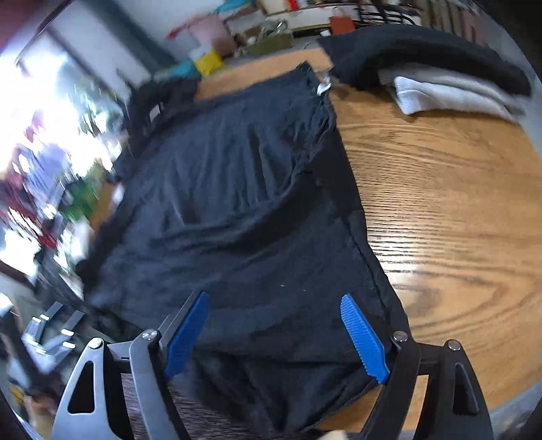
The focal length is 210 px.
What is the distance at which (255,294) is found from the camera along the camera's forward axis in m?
0.183

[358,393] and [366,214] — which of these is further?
[366,214]

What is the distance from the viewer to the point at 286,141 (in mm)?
252

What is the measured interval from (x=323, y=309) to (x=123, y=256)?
31.3 cm

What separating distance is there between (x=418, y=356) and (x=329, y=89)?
0.383 metres

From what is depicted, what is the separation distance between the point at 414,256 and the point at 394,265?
0.021 m

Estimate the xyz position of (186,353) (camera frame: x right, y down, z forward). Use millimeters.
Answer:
(-39, 52, 77)

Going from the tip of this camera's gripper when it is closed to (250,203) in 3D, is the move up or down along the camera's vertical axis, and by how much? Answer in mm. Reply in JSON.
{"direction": "up", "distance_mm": 74}

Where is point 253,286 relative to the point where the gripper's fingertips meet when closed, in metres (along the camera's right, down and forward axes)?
(-0.019, 0.009, 0.058)

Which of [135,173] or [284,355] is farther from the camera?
[135,173]

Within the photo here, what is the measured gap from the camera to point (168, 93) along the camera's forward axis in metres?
0.408

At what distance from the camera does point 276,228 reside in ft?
0.665

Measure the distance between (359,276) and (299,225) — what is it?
2.88 inches

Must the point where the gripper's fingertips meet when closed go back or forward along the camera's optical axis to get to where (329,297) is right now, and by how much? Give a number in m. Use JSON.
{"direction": "forward", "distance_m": 0.030}

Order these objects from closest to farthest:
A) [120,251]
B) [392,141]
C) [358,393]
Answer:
[358,393]
[392,141]
[120,251]

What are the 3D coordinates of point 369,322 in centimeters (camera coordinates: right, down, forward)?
(4.3, 3.8, 8.2)

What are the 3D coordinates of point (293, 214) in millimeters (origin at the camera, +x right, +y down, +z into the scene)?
(20, -22, 202)

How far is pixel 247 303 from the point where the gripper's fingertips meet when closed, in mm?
63

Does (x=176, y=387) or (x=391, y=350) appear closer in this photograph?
(x=391, y=350)

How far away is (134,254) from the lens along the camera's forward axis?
271mm

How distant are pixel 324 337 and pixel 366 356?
78 millimetres

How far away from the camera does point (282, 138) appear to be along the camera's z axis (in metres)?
0.258

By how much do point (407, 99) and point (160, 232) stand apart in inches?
14.85

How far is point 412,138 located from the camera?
19.3 cm

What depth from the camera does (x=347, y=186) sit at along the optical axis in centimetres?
19.4

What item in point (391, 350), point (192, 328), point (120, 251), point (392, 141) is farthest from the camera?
point (120, 251)

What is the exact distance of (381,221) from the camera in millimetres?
172
